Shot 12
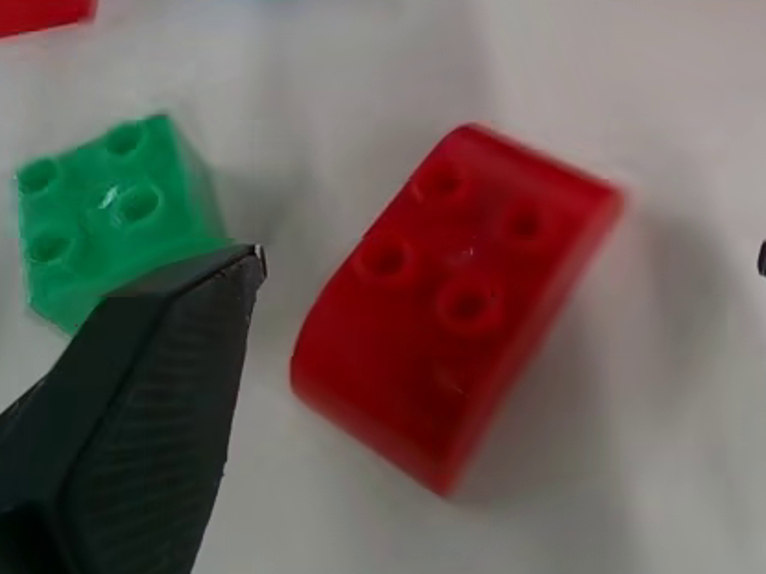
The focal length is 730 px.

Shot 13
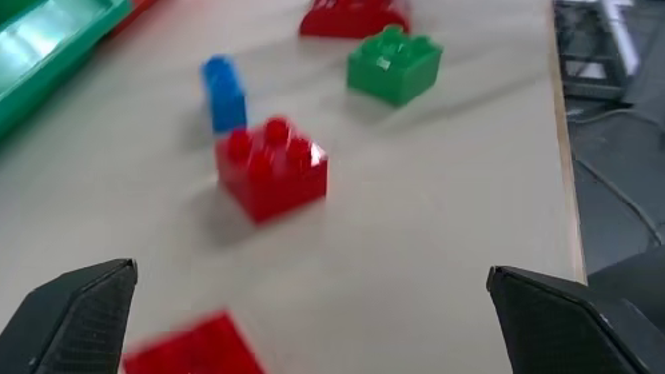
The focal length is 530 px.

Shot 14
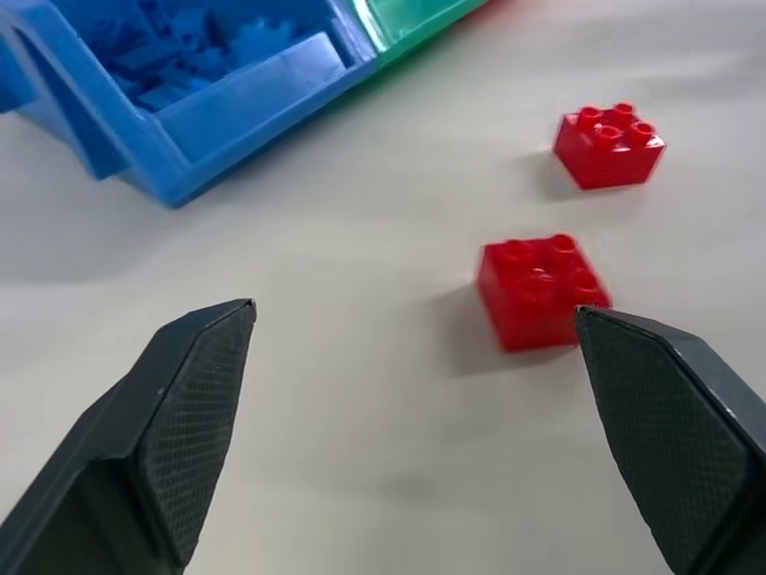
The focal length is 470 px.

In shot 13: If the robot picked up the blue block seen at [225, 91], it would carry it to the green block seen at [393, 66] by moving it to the right in the frame.
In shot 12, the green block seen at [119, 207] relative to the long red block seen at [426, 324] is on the left.
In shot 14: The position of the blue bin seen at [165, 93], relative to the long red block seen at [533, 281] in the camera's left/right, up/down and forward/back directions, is 15.4 cm to the left, 9.5 cm up and 8.6 cm forward.
